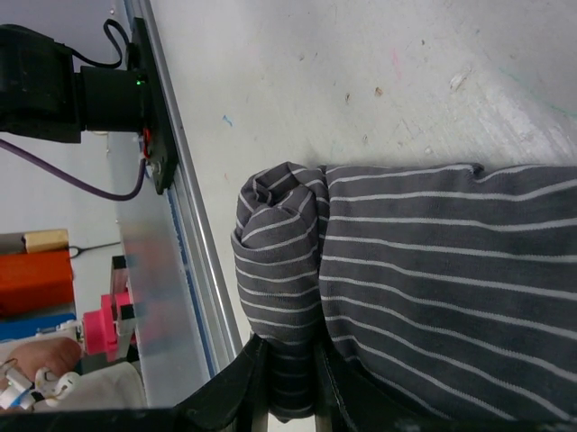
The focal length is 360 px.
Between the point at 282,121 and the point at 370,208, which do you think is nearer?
the point at 370,208

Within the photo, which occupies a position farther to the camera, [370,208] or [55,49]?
[55,49]

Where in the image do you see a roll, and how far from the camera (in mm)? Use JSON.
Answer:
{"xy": [279, 262], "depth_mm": 112}

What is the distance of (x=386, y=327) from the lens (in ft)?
0.31

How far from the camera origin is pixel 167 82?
31.7 centimetres

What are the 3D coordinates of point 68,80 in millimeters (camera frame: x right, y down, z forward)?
(-204, -127, 314)

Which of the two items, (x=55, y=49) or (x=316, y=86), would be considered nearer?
(x=316, y=86)

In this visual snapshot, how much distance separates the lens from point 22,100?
11.35 inches

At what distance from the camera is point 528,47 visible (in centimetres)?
7.3

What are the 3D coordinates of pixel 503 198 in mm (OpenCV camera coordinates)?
(44, -5, 75)

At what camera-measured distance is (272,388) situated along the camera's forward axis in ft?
0.37

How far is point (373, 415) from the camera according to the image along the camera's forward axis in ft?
0.23

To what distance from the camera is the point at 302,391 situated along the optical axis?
112 millimetres

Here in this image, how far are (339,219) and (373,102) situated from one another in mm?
39

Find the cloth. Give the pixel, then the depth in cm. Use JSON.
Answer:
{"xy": [442, 278], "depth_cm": 8.6}

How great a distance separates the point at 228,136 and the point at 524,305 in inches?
7.42

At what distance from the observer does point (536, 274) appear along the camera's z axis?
7.2 cm

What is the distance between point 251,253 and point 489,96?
79 mm
